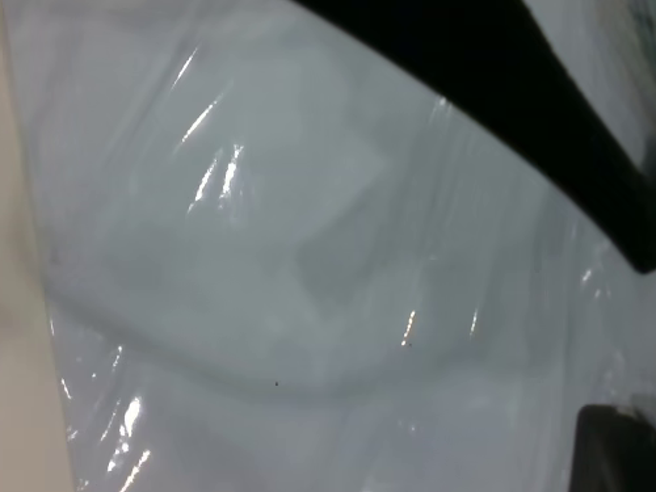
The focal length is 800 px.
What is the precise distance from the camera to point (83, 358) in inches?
8.97

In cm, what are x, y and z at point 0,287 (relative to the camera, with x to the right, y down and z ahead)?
(-9.8, 1.3, 24.1)

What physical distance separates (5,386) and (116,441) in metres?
0.038

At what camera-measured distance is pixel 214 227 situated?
231 mm

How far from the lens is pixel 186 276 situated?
0.228 meters

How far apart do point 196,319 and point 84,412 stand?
40 mm

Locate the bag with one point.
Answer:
(287, 253)

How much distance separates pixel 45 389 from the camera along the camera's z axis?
224 millimetres

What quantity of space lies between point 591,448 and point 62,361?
0.161 m

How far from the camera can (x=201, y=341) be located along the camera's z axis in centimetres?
22.0

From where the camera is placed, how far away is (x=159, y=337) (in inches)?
8.82

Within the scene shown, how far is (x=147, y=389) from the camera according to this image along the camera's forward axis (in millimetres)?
220

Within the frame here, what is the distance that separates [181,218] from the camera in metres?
0.235

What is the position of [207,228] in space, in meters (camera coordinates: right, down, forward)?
(-0.035, -0.005, 0.231)

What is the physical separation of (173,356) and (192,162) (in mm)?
59
